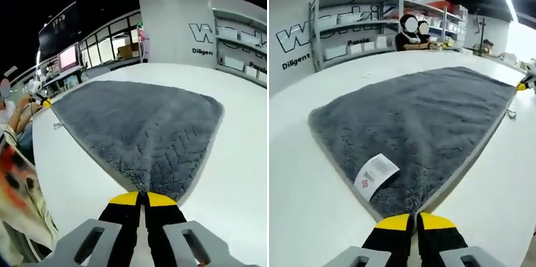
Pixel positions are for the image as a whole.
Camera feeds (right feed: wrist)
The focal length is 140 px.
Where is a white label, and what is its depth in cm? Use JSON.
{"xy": [375, 175], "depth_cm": 14.7}
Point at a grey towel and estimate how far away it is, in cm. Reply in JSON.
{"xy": [424, 120], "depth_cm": 22.6}
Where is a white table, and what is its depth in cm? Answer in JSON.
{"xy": [299, 205], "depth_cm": 12.0}
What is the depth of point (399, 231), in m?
0.082
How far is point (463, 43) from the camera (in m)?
3.323
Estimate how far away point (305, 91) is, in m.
0.390
